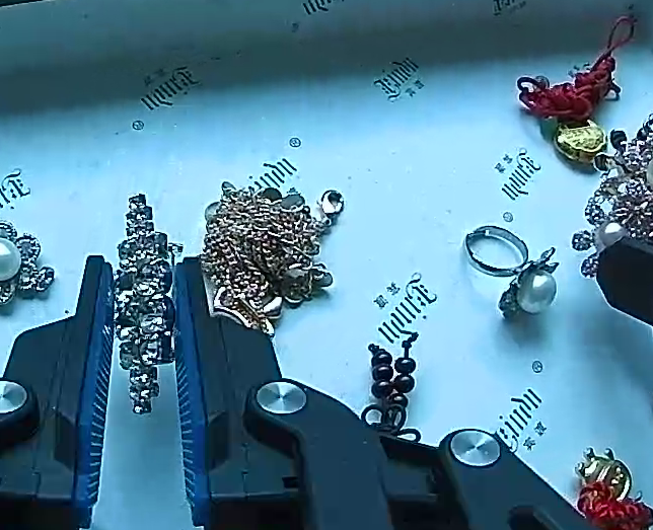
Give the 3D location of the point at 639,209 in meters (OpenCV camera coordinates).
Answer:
(0.082, -0.009, 0.148)

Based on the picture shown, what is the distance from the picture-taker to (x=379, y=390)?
0.470 ft

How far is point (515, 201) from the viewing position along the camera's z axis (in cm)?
18.1

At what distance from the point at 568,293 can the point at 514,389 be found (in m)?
0.03

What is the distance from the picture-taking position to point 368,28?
0.616ft

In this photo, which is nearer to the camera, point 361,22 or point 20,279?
point 20,279

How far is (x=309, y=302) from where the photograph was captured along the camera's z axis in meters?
0.15

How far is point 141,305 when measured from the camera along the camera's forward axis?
11.9cm

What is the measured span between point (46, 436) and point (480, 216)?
0.13 meters

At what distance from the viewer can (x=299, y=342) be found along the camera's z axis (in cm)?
14.9

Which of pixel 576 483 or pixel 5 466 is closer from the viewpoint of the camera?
pixel 5 466

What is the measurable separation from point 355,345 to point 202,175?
0.06 metres

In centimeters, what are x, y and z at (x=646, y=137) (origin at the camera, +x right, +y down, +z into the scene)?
(8.8, -2.8, 15.0)

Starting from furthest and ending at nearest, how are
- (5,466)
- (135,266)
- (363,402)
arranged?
(363,402) → (135,266) → (5,466)

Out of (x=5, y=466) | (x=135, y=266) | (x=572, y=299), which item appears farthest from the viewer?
(x=572, y=299)

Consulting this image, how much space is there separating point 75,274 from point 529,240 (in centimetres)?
12.5

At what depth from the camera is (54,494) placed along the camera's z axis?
0.220 feet

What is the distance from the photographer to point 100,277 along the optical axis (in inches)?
4.29

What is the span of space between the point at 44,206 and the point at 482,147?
0.422ft

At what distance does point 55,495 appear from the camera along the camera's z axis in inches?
2.63

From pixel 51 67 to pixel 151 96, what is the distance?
3.1cm

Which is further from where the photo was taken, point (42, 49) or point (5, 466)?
point (42, 49)

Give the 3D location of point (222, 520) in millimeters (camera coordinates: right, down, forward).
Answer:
(-11, 33, 74)
